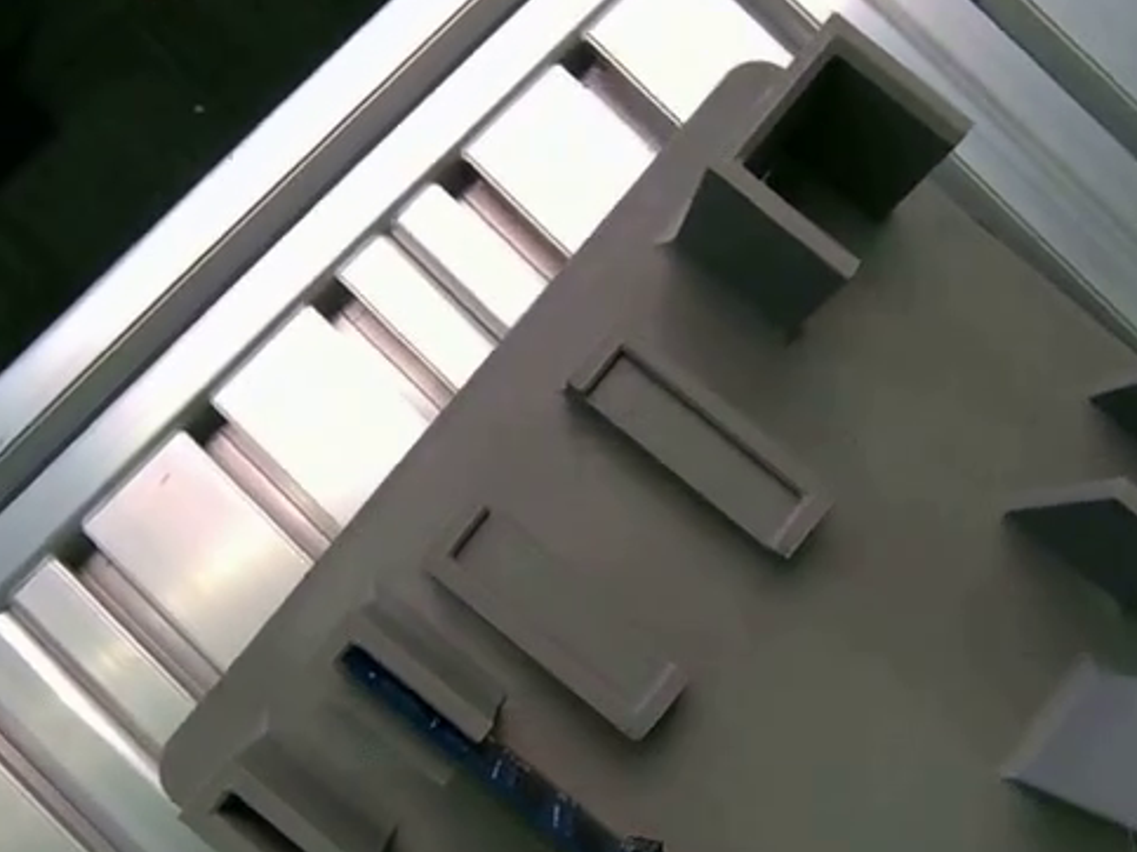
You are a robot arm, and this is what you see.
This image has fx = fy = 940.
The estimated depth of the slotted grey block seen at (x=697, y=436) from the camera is 0.192 m.
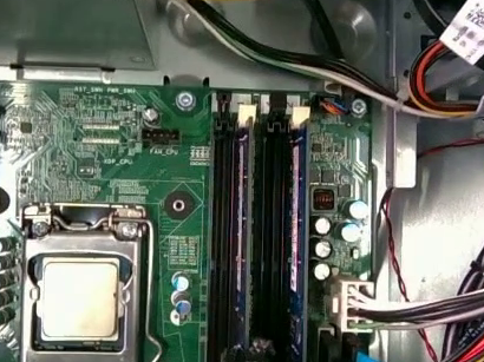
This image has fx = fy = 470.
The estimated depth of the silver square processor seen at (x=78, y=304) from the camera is 0.183 m.
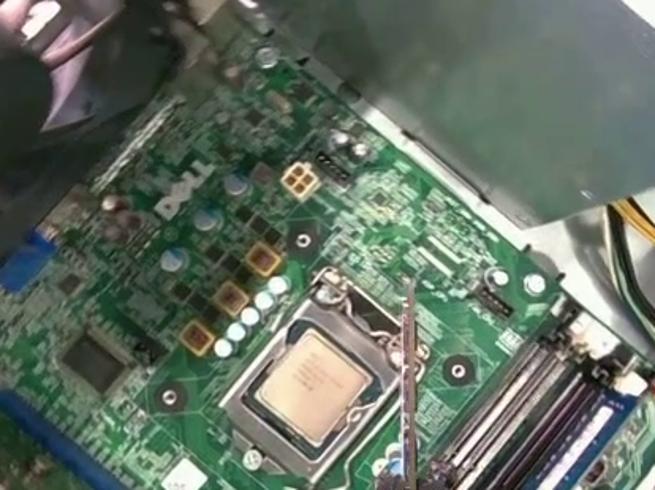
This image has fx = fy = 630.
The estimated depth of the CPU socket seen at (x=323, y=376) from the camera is 0.225 m.
